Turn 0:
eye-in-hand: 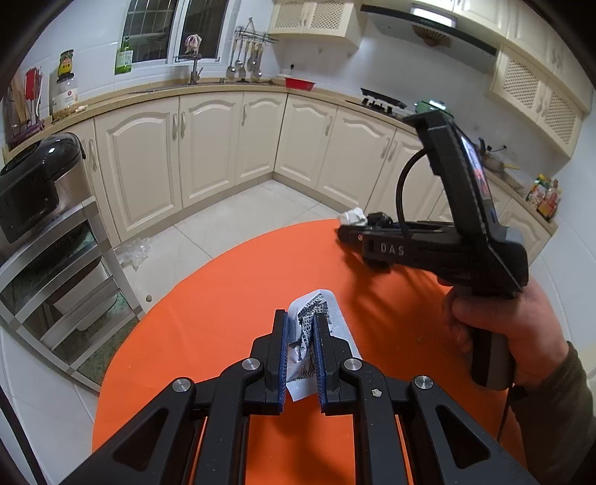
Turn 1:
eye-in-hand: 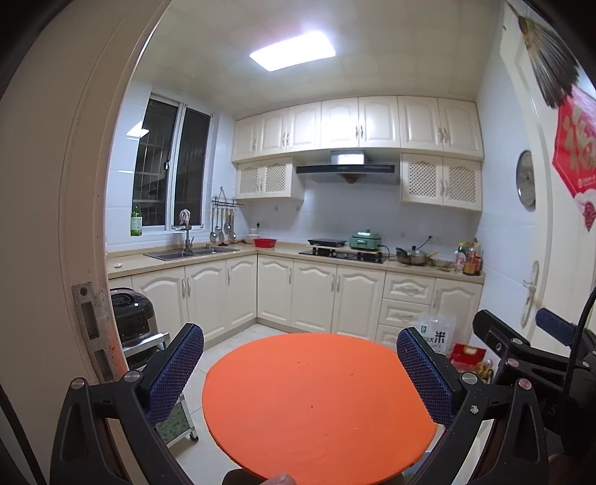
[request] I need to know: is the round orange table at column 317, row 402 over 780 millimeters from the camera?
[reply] Nope.
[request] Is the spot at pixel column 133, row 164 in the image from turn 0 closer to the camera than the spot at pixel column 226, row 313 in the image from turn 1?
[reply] Yep.
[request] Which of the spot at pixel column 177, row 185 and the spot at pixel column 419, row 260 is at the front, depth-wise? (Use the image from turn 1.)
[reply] The spot at pixel column 419, row 260.
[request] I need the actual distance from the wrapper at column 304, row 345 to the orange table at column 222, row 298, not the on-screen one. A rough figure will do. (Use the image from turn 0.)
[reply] 87 millimeters.
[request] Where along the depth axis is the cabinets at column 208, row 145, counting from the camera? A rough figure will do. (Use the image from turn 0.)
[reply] 1085 millimeters.
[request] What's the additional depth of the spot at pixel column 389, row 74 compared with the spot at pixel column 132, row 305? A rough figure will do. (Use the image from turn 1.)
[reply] 607 millimeters.
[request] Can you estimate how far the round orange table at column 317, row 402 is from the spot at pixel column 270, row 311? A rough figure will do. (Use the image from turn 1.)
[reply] 2028 millimeters.
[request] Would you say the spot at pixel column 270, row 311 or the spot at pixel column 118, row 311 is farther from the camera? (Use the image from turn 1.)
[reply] The spot at pixel column 270, row 311.
